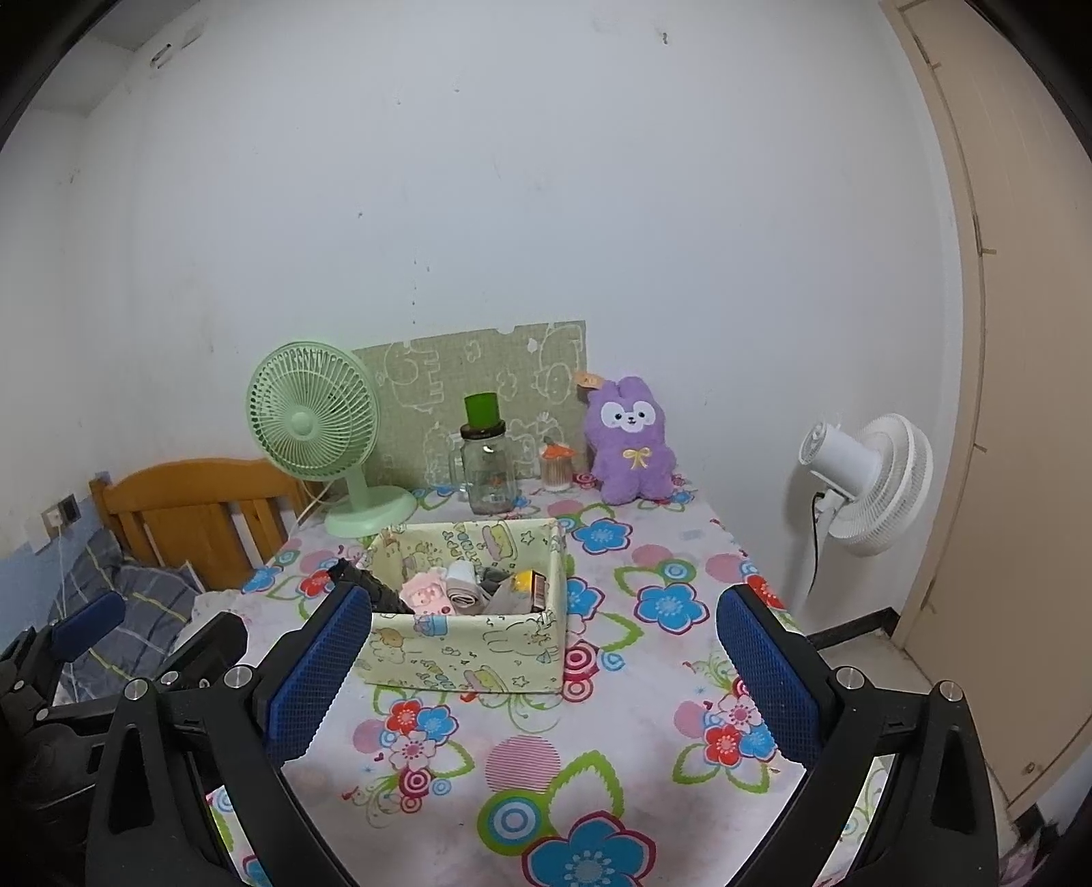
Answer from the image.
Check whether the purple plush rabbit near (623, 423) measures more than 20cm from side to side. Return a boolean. False
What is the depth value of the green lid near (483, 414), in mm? 628mm.
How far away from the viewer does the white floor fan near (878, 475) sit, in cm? 59.4cm.
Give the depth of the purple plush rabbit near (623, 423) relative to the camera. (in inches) 26.3in.
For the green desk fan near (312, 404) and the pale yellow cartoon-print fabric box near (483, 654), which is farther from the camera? The green desk fan.
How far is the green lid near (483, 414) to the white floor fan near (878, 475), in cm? 71.4cm.
